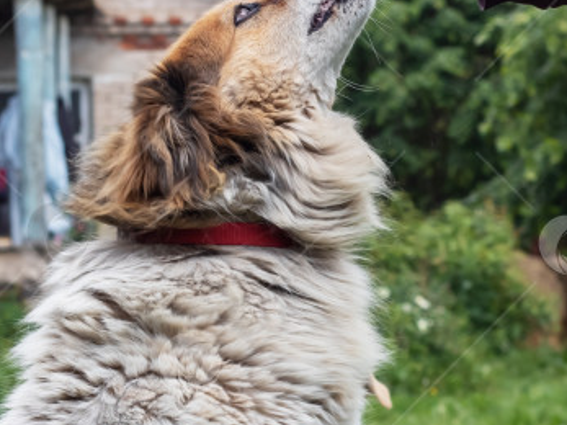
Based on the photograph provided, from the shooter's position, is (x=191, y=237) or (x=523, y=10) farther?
(x=523, y=10)

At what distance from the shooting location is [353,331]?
285 cm

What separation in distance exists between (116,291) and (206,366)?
27cm

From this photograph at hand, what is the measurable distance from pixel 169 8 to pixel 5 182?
3329 mm

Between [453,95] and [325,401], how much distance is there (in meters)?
13.8

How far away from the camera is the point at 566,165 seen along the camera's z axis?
14.2m

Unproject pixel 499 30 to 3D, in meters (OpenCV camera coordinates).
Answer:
(2.65, -2.23, 15.72)

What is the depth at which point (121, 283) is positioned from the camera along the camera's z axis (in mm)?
2697

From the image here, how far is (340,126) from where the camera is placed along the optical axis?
3160mm

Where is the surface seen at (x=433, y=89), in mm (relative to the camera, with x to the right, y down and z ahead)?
(1883, -1542, 15997)

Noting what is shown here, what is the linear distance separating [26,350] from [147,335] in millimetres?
281

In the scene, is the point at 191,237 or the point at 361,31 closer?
the point at 191,237

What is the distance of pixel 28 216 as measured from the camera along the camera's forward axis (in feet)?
46.7

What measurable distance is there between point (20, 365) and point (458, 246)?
10546 millimetres

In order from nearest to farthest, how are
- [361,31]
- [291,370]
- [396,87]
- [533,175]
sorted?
[291,370] → [361,31] → [533,175] → [396,87]

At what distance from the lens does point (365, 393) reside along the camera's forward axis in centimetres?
283

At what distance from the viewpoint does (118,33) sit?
54.8ft

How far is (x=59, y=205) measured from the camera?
3.14 metres

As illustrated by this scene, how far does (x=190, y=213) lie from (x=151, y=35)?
14.1m

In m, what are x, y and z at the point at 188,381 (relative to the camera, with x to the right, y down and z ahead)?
(-0.19, 0.34, 2.54)

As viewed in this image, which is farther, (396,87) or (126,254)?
(396,87)

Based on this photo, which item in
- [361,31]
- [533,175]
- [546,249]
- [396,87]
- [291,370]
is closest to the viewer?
[291,370]

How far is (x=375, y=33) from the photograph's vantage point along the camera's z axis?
4.33 metres
